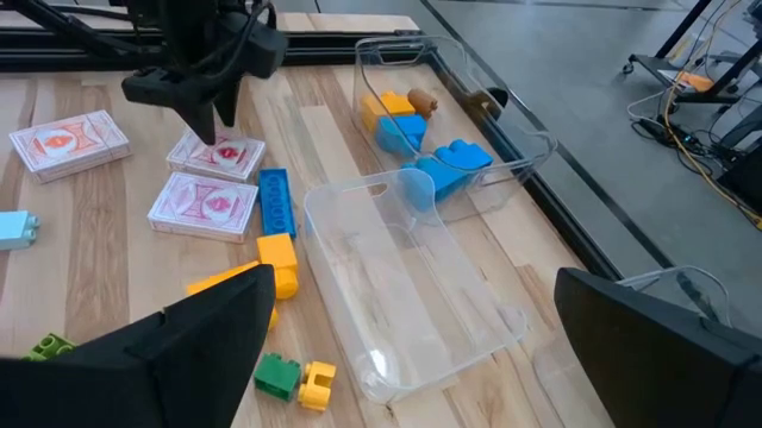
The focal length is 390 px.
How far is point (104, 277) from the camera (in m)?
0.350
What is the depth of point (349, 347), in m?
0.348
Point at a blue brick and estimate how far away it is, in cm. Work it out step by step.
Pixel: (279, 224)
Edges: (260, 205), (290, 202)
Size in the image = sqrt((290 - 260)^2 + (205 - 202)^2) = 30 px
Physical size ≈ 3.2 cm
Depth = focal length * physical size / size in the image = 390 * 3.2 / 30 = 41.6 cm
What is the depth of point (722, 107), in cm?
294.7
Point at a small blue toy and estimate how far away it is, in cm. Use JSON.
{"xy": [19, 224], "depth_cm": 34.8}
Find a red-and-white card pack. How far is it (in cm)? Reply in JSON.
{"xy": [64, 146], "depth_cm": 40.9}
